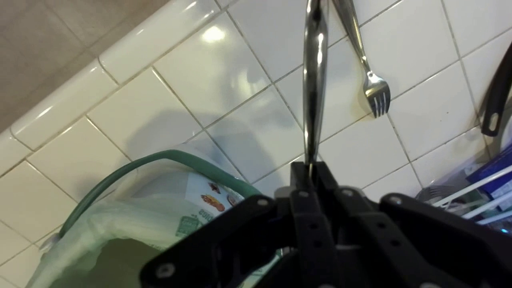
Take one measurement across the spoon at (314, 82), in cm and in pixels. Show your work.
True span ≈ 1.2 cm
Edge pixels: (302, 82), (325, 83)
Span in the image = √((325 - 302)² + (83 - 82)²) = 23 px
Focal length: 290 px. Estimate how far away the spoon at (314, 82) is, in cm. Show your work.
Distance = focal length · true span / span in the image = 290 · 1.2 / 23 = 15.1 cm
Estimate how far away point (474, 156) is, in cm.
46.1
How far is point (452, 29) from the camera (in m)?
0.372
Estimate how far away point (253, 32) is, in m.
0.356
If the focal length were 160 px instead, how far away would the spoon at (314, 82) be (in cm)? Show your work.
Distance = focal length · true span / span in the image = 160 · 1.2 / 23 = 8.3 cm
